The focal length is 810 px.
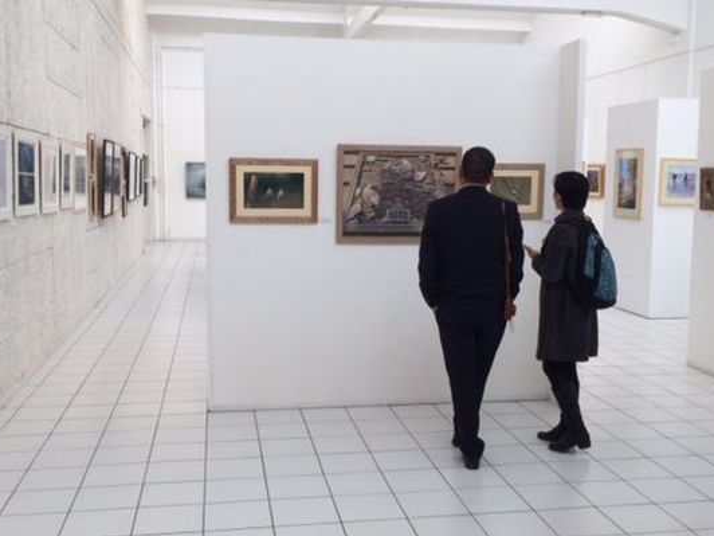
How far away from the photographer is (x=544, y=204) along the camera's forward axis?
262 inches

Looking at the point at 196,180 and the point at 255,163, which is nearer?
the point at 255,163

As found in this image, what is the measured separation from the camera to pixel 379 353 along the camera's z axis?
21.3 feet

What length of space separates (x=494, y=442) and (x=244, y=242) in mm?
2392

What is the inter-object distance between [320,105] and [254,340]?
6.23ft

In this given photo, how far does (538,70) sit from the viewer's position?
6.59 metres

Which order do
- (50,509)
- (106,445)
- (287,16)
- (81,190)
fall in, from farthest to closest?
1. (287,16)
2. (81,190)
3. (106,445)
4. (50,509)

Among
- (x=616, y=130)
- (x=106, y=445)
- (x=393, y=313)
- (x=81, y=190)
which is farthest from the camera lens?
(x=616, y=130)

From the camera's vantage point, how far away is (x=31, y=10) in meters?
7.38

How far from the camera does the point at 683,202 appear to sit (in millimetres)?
11017

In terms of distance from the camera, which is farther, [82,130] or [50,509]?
[82,130]

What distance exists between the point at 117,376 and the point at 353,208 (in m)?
2.81

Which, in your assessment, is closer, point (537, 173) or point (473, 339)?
point (473, 339)

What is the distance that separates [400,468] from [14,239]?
12.5 feet

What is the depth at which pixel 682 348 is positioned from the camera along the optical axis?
29.6 feet

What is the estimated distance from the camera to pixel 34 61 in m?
7.47

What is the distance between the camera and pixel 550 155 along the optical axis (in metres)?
6.67

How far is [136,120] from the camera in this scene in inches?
671

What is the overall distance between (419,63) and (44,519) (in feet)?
13.8

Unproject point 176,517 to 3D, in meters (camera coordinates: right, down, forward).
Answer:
(-0.96, 1.33, 4.30)

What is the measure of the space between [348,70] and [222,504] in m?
3.42

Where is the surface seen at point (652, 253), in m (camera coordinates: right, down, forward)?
(4.03, -0.20, 10.99)

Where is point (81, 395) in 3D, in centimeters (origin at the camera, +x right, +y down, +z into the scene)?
(-229, 106, 672)
